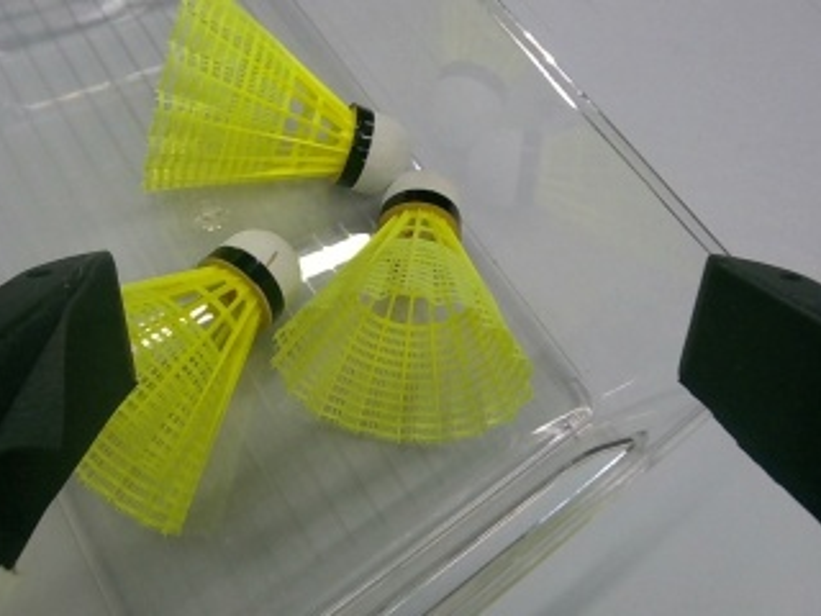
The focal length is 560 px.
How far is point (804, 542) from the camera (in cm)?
17.7
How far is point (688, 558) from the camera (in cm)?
16.9
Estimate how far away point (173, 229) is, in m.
0.184
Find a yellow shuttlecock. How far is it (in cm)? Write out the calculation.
Location: (201, 311)
Opposite edges: (108, 502), (234, 237)
Apparent span = √((234 − 108)² + (502 − 237)²) = 293 px
Physical span ≈ 7.4 cm
Depth = focal length × physical span / apparent span = 560 × 7.4 / 293 = 14.1 cm
